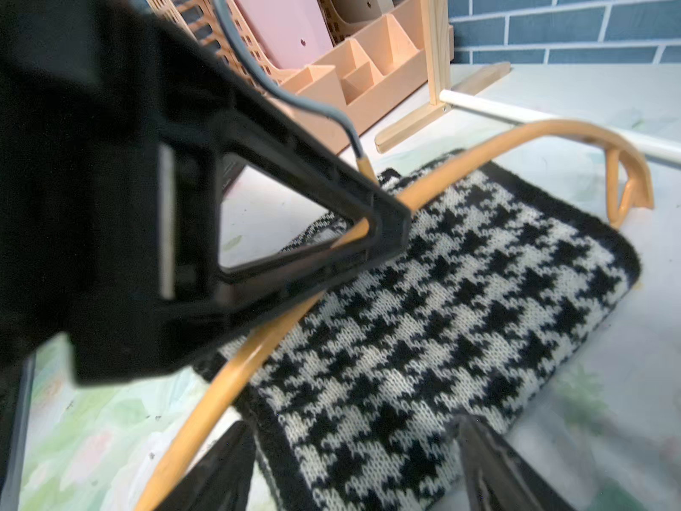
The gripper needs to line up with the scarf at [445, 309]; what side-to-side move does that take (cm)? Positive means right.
+6.2
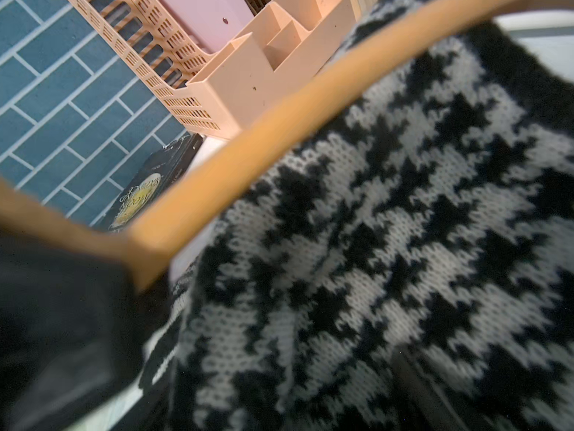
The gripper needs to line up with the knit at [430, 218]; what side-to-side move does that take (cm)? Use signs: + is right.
+5.0
